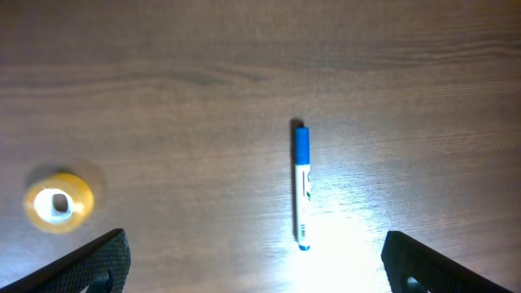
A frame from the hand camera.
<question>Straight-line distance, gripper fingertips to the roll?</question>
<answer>27.1 centimeters</answer>
